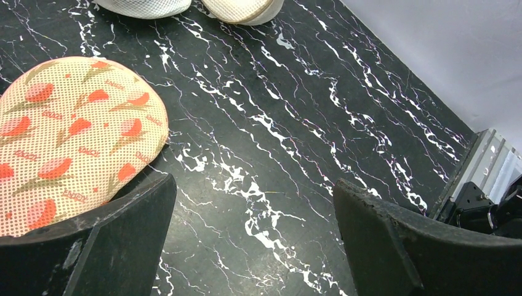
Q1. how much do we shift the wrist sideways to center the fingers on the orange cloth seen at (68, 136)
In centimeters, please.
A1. 20.0 cm left, roughly.

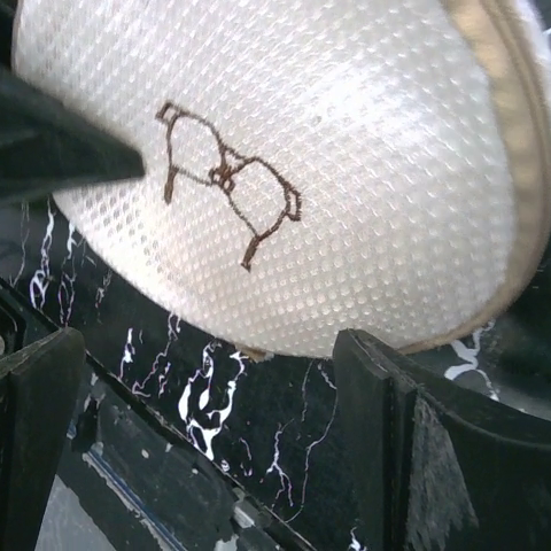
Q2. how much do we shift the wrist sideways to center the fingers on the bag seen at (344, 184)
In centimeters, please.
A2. 3.8 cm right, roughly.

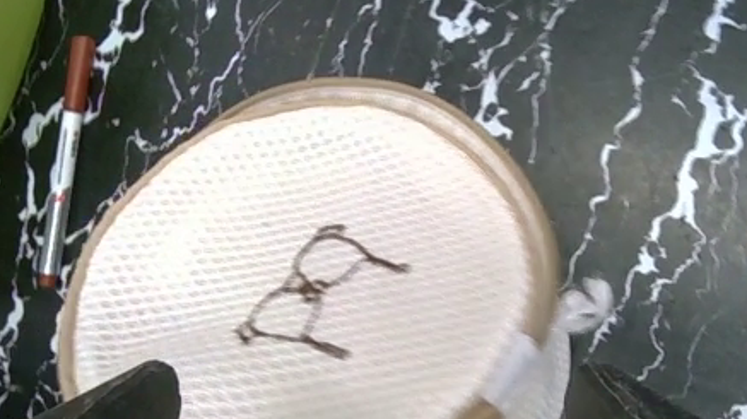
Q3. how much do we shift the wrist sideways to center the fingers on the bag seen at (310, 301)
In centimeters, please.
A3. 2.3 cm left, roughly.

